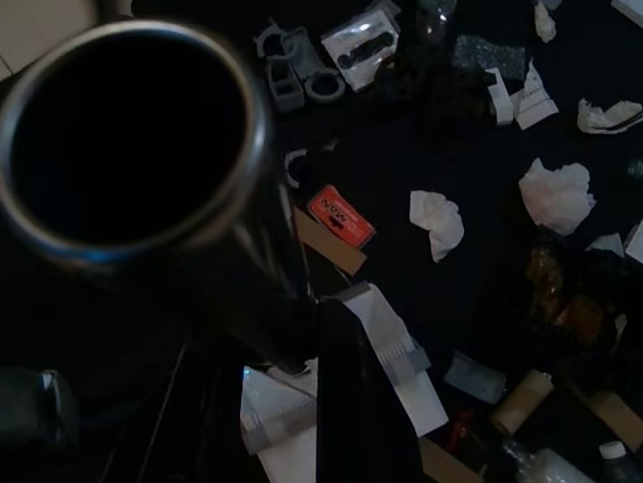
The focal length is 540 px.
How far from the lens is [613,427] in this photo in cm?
58.9

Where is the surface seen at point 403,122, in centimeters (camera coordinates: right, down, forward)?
(10.7, -15.3, 69.4)

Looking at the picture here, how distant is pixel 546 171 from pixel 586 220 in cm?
8.5

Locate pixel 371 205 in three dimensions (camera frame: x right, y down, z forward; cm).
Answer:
(6.3, -4.5, 66.4)

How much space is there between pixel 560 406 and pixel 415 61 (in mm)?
448

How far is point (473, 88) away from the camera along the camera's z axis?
2.196 feet

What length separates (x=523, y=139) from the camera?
68.9 cm

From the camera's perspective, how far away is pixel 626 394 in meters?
0.603

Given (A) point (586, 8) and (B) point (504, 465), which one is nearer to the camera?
(B) point (504, 465)

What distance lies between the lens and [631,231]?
65.3 cm

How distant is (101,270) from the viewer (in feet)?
0.174

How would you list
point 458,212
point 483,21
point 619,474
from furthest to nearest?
point 483,21 > point 458,212 > point 619,474

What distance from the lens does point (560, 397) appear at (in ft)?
1.969

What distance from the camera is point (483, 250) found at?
0.647 metres

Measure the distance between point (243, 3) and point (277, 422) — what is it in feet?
1.825

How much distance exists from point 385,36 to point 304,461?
1.755ft

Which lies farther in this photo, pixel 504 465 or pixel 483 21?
pixel 483 21

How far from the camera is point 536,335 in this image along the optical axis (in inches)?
22.39

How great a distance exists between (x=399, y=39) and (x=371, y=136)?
0.463ft

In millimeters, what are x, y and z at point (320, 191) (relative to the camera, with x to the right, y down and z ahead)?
(-1, -61, 669)

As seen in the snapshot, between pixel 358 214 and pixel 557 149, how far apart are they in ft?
0.897

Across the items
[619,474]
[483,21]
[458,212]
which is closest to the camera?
[619,474]
